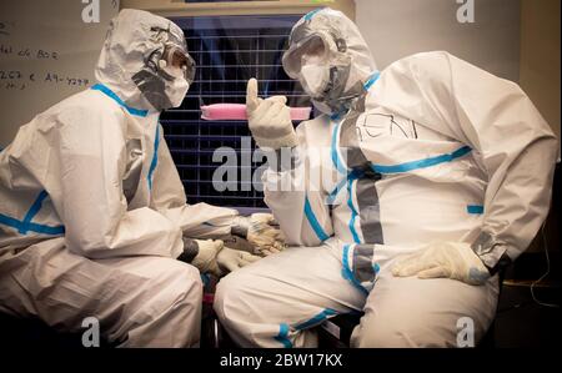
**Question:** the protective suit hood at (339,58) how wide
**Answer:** Roughly 0.8 feet.

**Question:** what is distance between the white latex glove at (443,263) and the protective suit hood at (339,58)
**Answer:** Best guess: 2.2 feet.

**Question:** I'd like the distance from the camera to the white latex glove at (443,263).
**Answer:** Its depth is about 4.3 feet.

